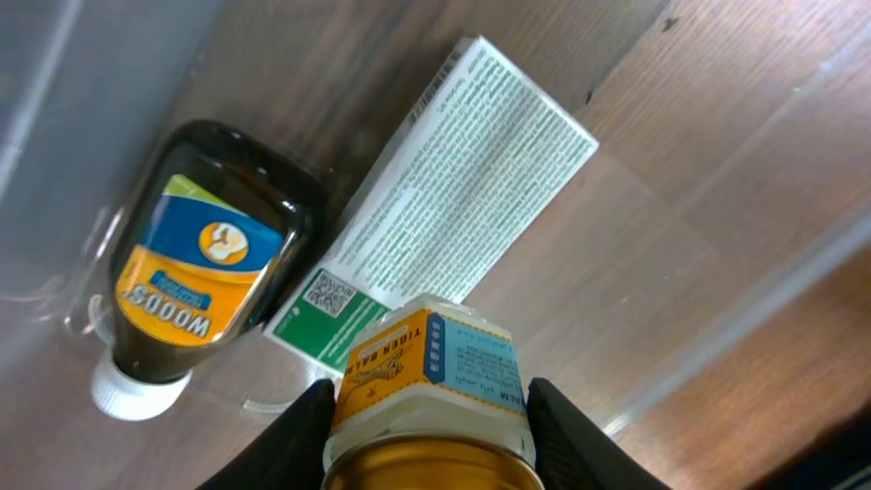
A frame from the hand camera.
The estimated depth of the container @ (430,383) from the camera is 3 inches.
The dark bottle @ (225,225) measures 2 inches across.
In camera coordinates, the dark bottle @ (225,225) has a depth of 5 inches.
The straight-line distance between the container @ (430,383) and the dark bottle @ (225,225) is 3 inches.
